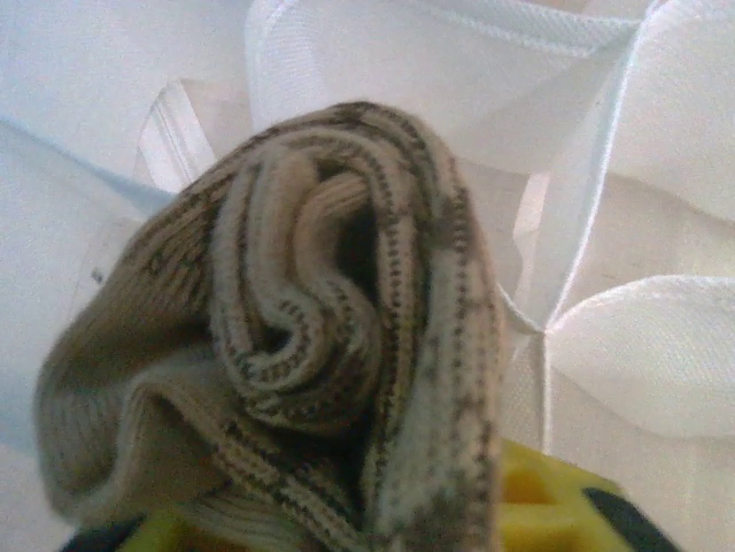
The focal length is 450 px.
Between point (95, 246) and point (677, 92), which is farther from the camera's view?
point (95, 246)

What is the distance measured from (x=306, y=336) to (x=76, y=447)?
0.041 meters

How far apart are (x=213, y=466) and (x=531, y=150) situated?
0.167m

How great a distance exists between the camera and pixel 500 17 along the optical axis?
0.180 metres

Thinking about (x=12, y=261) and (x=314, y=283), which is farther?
(x=12, y=261)

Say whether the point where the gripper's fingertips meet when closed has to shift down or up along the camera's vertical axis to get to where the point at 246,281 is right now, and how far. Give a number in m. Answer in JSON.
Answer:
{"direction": "up", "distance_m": 0.033}

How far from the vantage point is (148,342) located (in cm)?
7.3

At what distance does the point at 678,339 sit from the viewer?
13.9 centimetres

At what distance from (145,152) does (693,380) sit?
225 millimetres

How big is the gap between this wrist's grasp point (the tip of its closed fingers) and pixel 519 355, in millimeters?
74

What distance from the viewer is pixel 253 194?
7.2 centimetres

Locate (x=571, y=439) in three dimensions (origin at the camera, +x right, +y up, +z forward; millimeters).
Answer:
(64, -52, 140)

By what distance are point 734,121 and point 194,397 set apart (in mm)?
194

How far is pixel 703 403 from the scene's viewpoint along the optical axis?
0.446 feet

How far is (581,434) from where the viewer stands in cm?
14.0

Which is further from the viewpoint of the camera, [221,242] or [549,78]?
[549,78]

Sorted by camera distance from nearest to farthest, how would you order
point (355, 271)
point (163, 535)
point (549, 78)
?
point (163, 535)
point (355, 271)
point (549, 78)

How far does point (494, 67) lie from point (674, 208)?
89 millimetres

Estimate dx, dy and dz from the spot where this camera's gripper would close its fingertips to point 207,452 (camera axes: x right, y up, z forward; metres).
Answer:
(-0.025, 0.008, -0.028)

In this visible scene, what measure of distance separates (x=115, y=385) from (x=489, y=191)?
140 mm

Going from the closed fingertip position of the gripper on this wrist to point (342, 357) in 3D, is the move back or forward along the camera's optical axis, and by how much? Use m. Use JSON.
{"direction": "back", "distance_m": 0.029}

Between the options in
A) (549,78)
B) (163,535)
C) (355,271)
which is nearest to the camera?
(163,535)

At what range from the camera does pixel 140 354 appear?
0.240 feet

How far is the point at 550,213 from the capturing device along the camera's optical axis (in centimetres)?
16.3

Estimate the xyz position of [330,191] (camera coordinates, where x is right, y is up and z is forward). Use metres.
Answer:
(-0.006, 0.014, 0.074)

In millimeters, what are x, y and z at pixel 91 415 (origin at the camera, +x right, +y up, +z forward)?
(-43, -22, 70)

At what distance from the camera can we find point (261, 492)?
0.200ft
